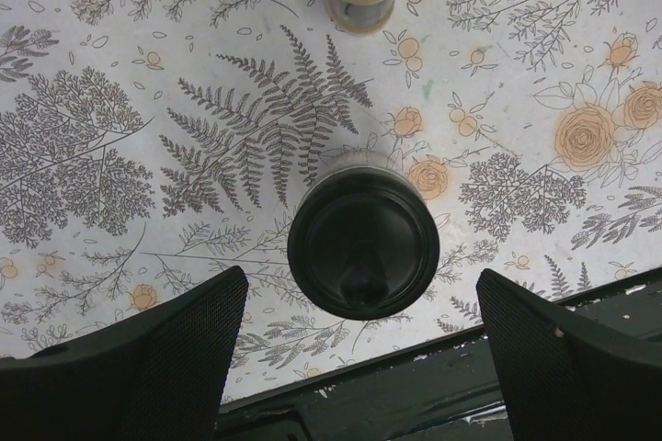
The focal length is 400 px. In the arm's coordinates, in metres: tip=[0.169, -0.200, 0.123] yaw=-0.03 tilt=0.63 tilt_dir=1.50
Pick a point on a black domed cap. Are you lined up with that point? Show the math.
Black domed cap: at (363, 243)
Where the gripper would land if lowered vertically: (363, 274)
Offset right in the image ~ 0.000 m
Offset up in the image ~ 0.010 m
Image right, in the arm's axes = (cos(yaw), sin(yaw)) = (cos(-0.03), sin(-0.03)) = (1.000, -0.030)
Image up, in the arm's axes = (-sin(yaw), cos(yaw)) = (0.030, 1.000)
Move = offset right * image right + offset up * image up = 0.000 * (1.000, -0.030) + 0.010 * (0.030, 1.000) = (0.000, 0.010) m
Target = tip + move = (0.169, -0.200) + (0.000, 0.010) = (0.169, -0.190) m
Distance to move = sqrt(0.000**2 + 0.010**2) = 0.010 m
Lined up (within 0.02 m)? 0.010 < 0.02, so yes
